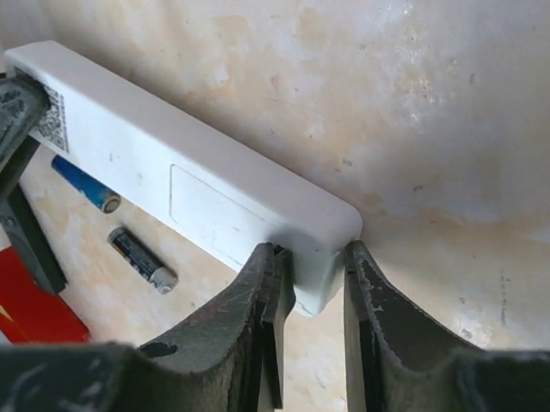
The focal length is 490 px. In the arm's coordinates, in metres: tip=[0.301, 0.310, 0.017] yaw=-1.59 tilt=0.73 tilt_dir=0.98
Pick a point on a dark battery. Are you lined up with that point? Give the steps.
Dark battery: pixel (150, 268)
Spot straight below the gripper: (335, 231)
Error right in the image ≈ -0.105 m
Error up in the image ≈ -0.062 m
Image right, in the arm's axes = (cos(yaw), sin(yaw)) = (cos(-1.59), sin(-1.59)) = (-0.019, -1.000)
Image up, in the arm's axes = (-sin(yaw), cos(yaw)) = (1.000, -0.019)
Move = error right × image right + error up × image up = -0.105 × (-0.019, -1.000) + (-0.062) × (1.000, -0.019) = (-0.060, 0.106) m
New position = tip + move = (0.301, 0.310) + (-0.060, 0.106) = (0.241, 0.416) m
Distance to move = √((-0.060)² + 0.106²) = 0.122 m
Lined up (within 0.02 m)? 0.122 ≥ 0.02, so no
